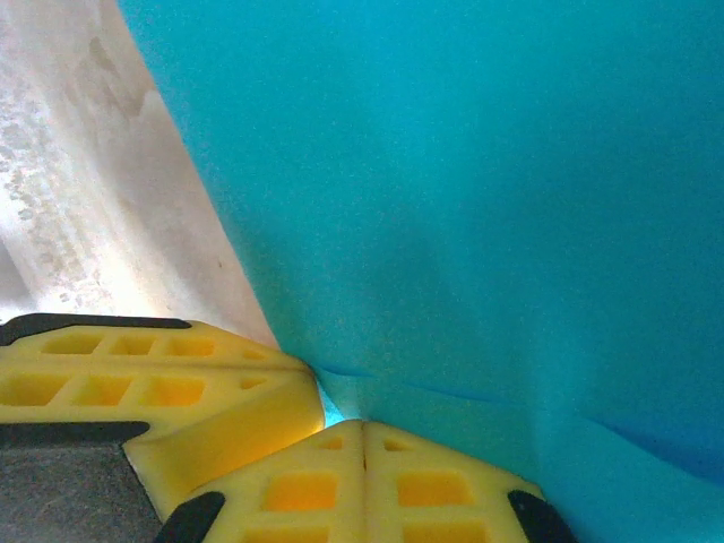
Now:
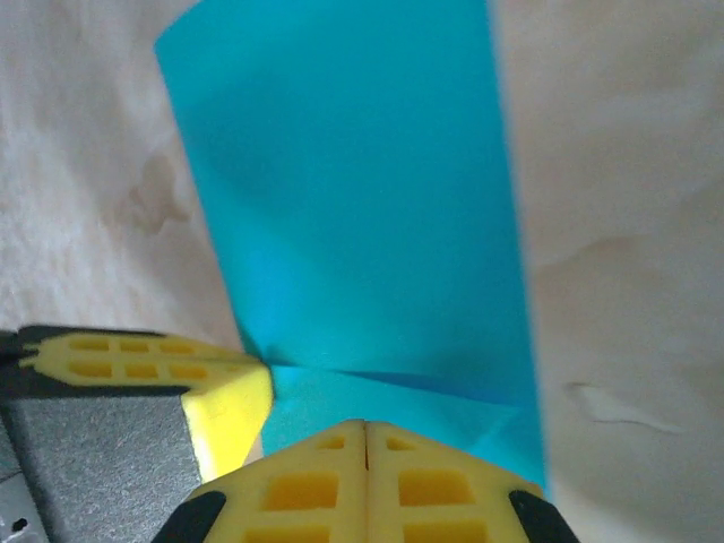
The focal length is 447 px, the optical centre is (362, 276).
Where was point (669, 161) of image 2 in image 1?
out of view
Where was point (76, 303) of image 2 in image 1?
[66, 204]
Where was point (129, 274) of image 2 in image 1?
[114, 174]
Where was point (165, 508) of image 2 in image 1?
out of view
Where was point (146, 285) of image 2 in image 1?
[137, 193]
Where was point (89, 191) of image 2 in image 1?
[43, 47]
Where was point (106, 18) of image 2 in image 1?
out of view
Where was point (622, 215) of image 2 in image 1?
out of view
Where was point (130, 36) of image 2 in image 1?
out of view
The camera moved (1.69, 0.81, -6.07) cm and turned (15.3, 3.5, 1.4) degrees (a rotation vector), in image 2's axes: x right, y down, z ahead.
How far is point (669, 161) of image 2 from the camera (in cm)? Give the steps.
In image 1: out of view, so can't triangulate
Estimated depth: about 6.6 cm
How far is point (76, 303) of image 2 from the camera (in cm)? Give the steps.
In image 1: (66, 204)
Lens distortion: small
With the camera's turn undone = (66, 204) rotated by (-15.3, -3.5, -1.4) degrees = (26, 332)
Shift in x = 26 - 76 = -50 px
Pixels from centre = 26 - 362 = -336 px
Depth = (focal length * move right - pixels from centre * move ahead) / shift = (447 * 1.69 - (-336) * (-6.07)) / (-50) = (755.43 - 2039.52) / (-50) = -1284.09 / (-50) = 25.7 cm
